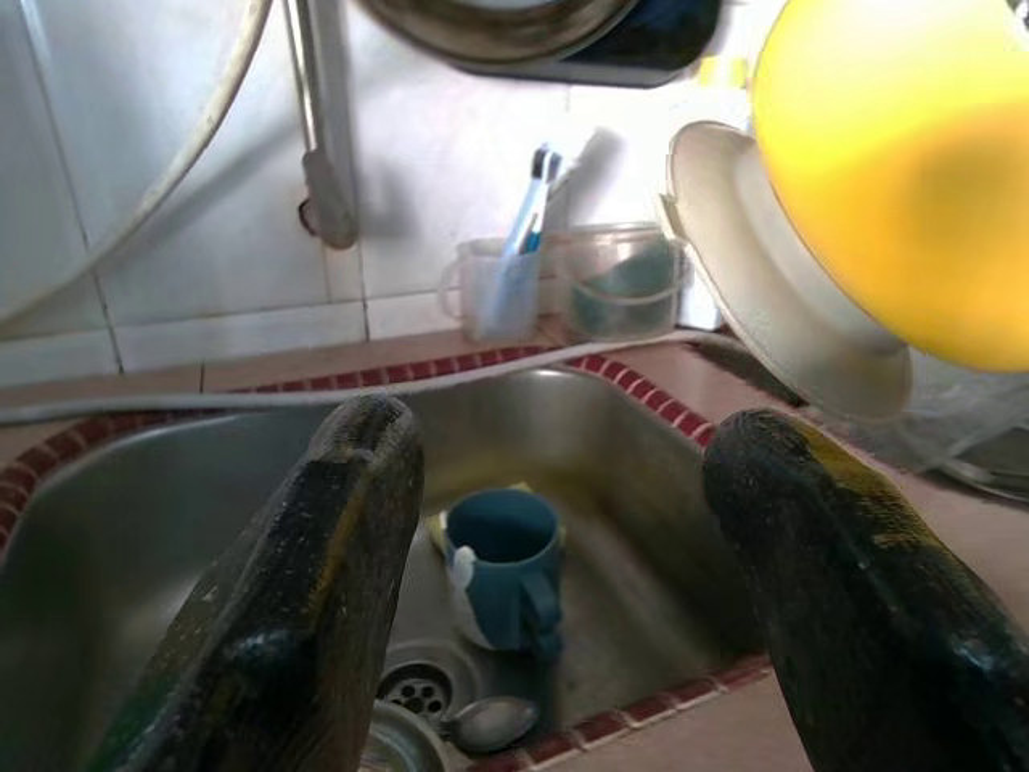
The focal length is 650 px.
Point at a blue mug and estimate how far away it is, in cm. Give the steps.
Pixel: (502, 531)
Opposite edges: (503, 489), (503, 650)
Span in pixels = 650 - 489 = 161 px
True span ≈ 10.8 cm
Depth = focal length · true span / span in pixels = 650 · 10.8 / 161 = 43.6 cm
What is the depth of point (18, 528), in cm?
34.6
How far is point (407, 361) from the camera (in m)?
0.53
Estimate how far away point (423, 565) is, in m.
0.53
